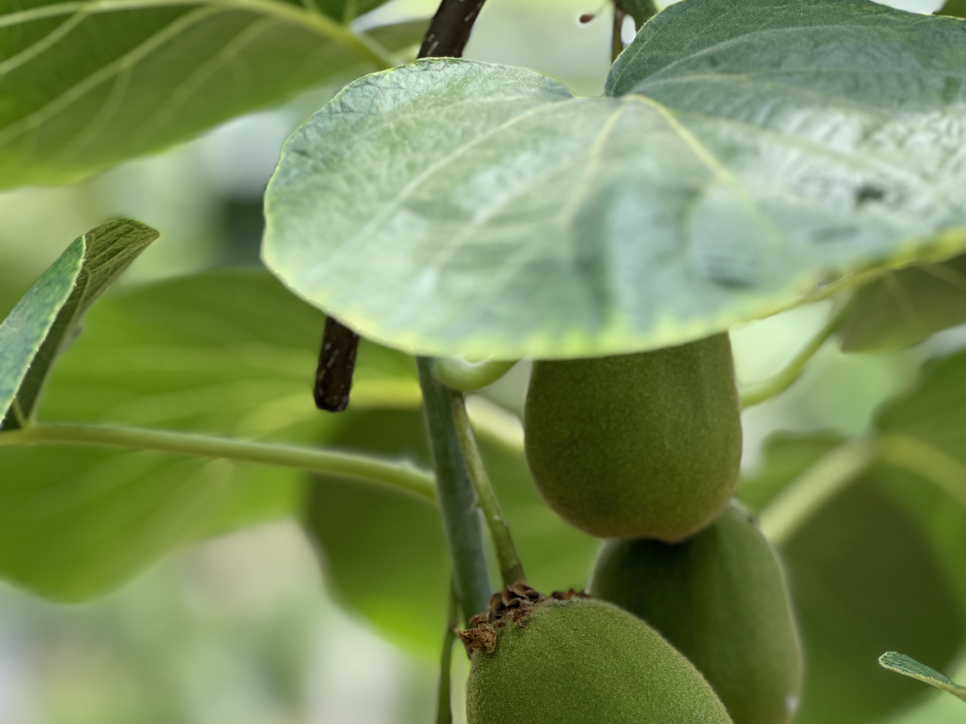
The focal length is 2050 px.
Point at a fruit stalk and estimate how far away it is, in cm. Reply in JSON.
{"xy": [454, 497], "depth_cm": 41.5}
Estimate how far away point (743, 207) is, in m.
0.300
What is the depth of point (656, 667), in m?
0.360
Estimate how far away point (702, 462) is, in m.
0.384
